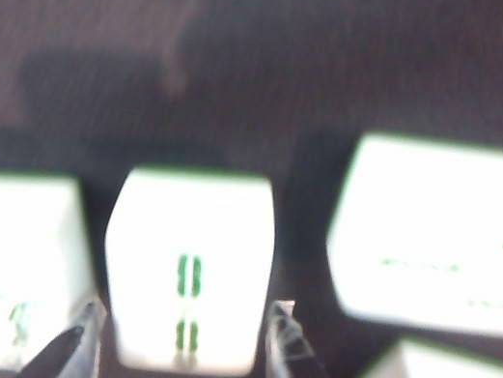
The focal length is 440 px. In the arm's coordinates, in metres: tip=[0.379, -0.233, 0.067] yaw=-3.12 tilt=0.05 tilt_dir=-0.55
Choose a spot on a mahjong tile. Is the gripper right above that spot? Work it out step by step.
Mahjong tile: pixel (189, 268)
Spot straight below the gripper: (182, 317)
Error right in the picture ≈ 0.001 m
Error up in the picture ≈ 0.015 m
Picture right, in the arm's axes = (cos(yaw), sin(yaw)) = (cos(-3.12), sin(-3.12)) = (-1.000, -0.022)
Picture up, in the arm's axes = (-sin(yaw), cos(yaw)) = (0.022, -1.000)
Move = error right × picture right + error up × picture up = 0.001 × (-1.000, -0.022) + 0.015 × (0.022, -1.000) = (-0.001, -0.015) m
Target = tip + move = (0.379, -0.233) + (-0.001, -0.015) = (0.378, -0.248) m
Length of the move = √((-0.001)² + (-0.015)²) = 0.015 m
Lined up (within 0.02 m)? 0.015 < 0.02, so yes
